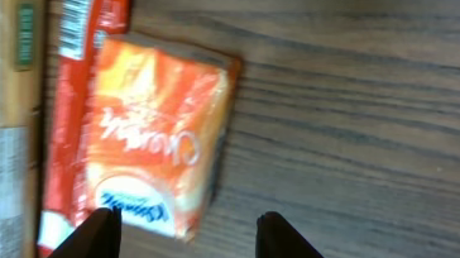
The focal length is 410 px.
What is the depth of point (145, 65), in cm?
15.2
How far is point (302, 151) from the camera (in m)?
0.16
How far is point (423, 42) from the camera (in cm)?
14.1
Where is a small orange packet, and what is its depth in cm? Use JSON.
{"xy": [164, 82], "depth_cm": 15.1}
